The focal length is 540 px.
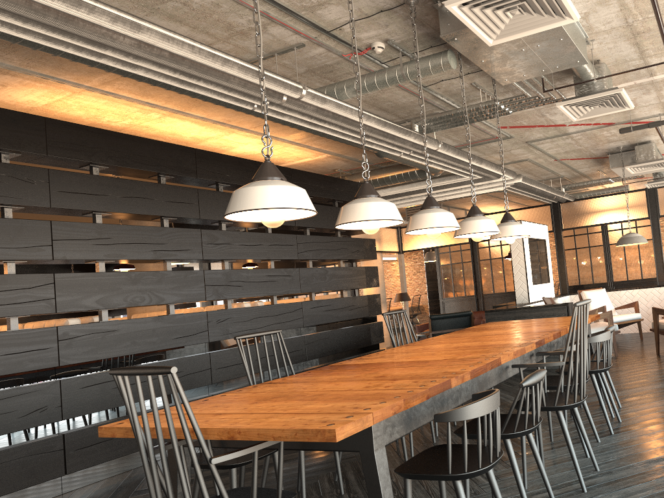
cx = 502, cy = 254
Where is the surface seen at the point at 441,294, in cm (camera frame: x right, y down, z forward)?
(-153, 101, 1353)

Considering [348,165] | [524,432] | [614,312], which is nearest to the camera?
[524,432]

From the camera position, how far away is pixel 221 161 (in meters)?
5.36

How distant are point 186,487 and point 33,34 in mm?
2649

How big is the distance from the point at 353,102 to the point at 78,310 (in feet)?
9.41

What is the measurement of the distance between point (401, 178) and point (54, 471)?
496 cm

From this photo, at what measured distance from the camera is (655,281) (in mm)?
11551

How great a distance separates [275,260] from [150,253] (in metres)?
1.46

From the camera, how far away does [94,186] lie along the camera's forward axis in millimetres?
4240

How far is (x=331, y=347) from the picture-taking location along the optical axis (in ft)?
21.3

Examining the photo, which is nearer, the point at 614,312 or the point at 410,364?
the point at 410,364

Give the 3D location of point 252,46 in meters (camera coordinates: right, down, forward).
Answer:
(-1.85, -1.53, 3.97)

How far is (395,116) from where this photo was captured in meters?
5.88

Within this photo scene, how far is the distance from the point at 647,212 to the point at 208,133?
7.71 metres

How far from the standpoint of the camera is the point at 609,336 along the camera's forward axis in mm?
4100

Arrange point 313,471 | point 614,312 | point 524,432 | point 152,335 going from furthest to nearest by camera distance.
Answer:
point 614,312, point 152,335, point 313,471, point 524,432

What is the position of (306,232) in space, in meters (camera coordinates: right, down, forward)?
(-2.38, -0.27, 6.52)

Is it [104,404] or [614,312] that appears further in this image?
[614,312]

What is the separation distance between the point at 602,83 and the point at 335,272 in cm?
394

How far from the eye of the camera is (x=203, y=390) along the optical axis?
4.97m

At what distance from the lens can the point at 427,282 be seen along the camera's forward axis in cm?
1802

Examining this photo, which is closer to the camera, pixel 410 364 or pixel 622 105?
pixel 410 364

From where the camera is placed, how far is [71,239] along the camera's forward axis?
4.05 m
